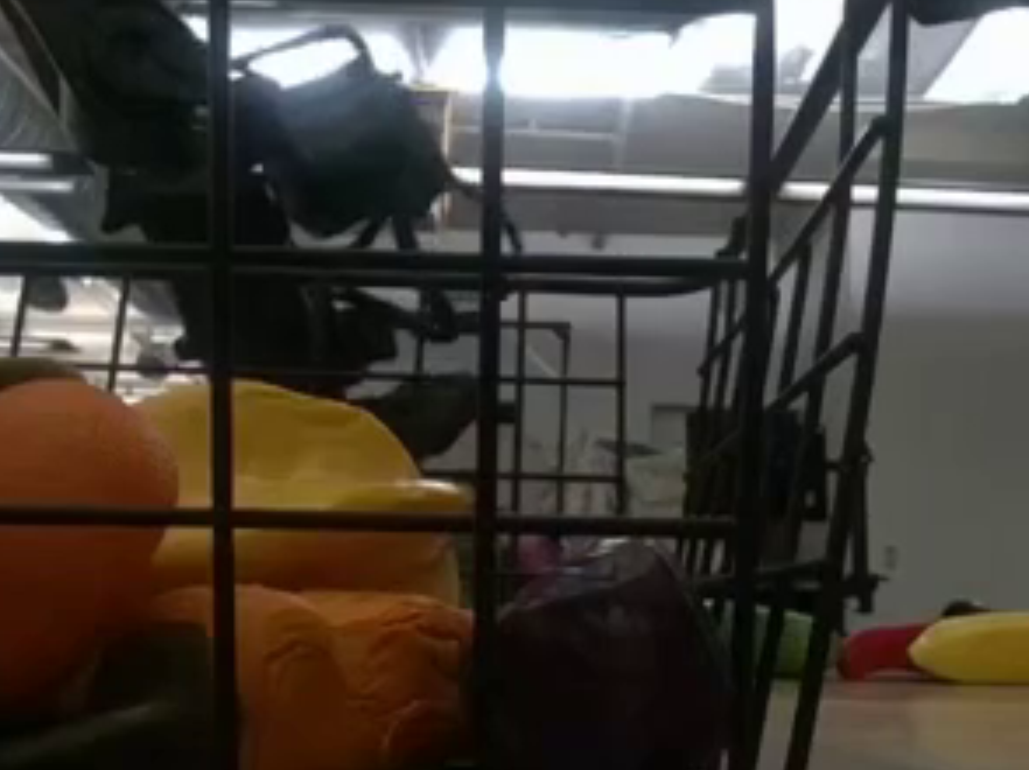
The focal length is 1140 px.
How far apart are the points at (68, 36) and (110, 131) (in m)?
0.038
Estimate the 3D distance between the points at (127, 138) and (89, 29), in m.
0.043
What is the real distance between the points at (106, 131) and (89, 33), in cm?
3.8
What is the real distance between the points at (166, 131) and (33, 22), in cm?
6.2
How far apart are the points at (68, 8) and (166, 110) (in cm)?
5.2
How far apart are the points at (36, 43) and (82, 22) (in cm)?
2.3
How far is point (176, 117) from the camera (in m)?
0.477
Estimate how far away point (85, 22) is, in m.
0.461
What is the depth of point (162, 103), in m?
0.475
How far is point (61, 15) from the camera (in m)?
0.458
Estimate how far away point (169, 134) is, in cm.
48.7
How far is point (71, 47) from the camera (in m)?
0.458
